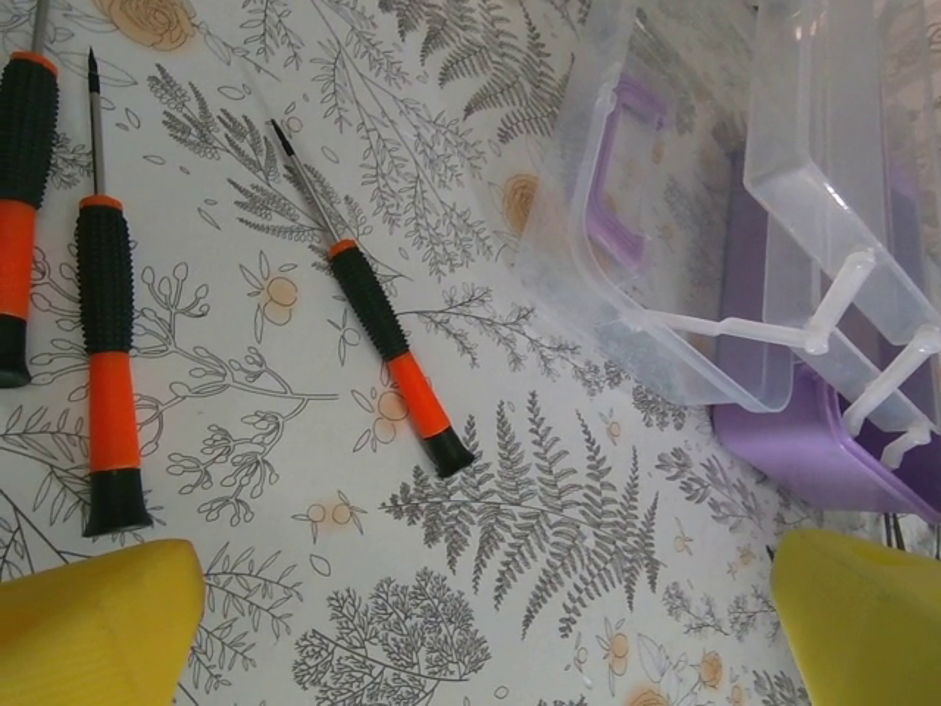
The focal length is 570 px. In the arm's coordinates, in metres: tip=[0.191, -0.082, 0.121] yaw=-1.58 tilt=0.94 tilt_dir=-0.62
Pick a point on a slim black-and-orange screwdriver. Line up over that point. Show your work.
Slim black-and-orange screwdriver: at (103, 236)
Going straight down, the gripper lands at: (267, 541)
Gap right in the image: about -0.057 m
Gap up in the image: about 0.084 m
Image right, in the arm's axes = (cos(yaw), sin(yaw)) = (cos(-1.58), sin(-1.58)) = (-0.009, -1.000)
Image up, in the arm's axes = (-sin(yaw), cos(yaw)) = (1.000, -0.009)
Move = gap right * image right + gap up * image up = -0.057 * (-0.009, -1.000) + 0.084 * (1.000, -0.009) = (0.085, 0.056) m
Goal = tip + move = (0.191, -0.082) + (0.085, 0.056) = (0.276, -0.026) m
Length of the move = sqrt(0.085^2 + 0.056^2) = 0.102 m
Lined up already (within 0.02 m)? 0.102 >= 0.02, so no
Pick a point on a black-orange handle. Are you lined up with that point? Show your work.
Black-orange handle: at (350, 268)
Going straight down, the gripper lands at: (267, 541)
Gap right in the image: about 0.019 m
Gap up in the image: about 0.094 m
Image right, in the arm's axes = (cos(yaw), sin(yaw)) = (cos(-1.58), sin(-1.58)) = (-0.009, -1.000)
Image up, in the arm's axes = (-sin(yaw), cos(yaw)) = (1.000, -0.009)
Move = gap right * image right + gap up * image up = 0.019 * (-0.009, -1.000) + 0.094 * (1.000, -0.009) = (0.094, -0.020) m
Goal = tip + move = (0.191, -0.082) + (0.094, -0.020) = (0.285, -0.102) m
Length of the move = sqrt(0.094^2 + (-0.020)^2) = 0.096 m
Lined up (within 0.02 m)? 0.096 >= 0.02, so no
